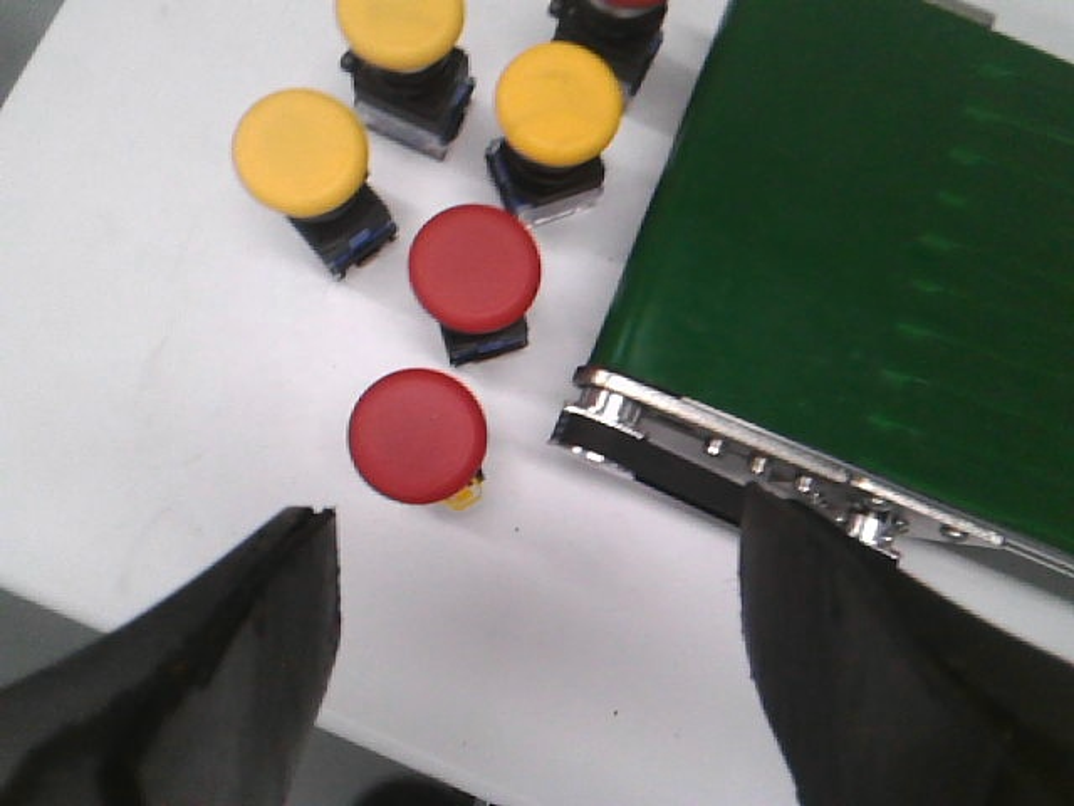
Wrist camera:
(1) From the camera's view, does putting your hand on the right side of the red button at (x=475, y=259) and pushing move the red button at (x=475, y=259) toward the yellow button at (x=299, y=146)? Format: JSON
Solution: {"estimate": "yes"}
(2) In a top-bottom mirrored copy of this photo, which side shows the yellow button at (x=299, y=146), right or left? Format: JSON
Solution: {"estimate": "left"}
